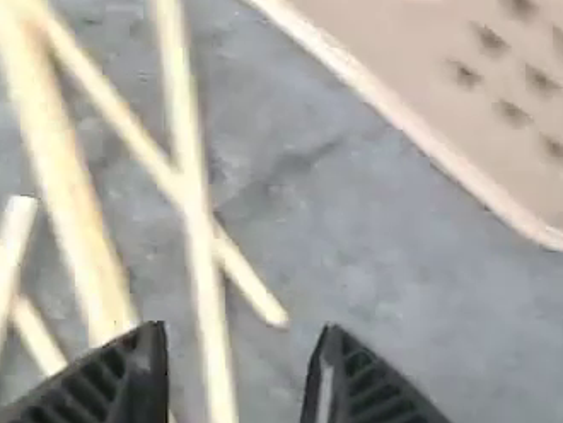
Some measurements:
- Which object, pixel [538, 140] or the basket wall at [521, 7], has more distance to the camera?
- Pixel [538, 140].
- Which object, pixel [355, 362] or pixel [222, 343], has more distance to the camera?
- Pixel [222, 343].
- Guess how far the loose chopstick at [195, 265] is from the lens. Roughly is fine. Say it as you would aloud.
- Two hundred eleven millimetres.
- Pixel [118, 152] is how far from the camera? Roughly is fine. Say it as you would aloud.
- Two hundred twenty millimetres.
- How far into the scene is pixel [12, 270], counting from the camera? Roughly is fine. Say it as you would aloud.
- Two hundred millimetres.
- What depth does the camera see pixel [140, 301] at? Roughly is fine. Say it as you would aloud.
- Two hundred six millimetres.
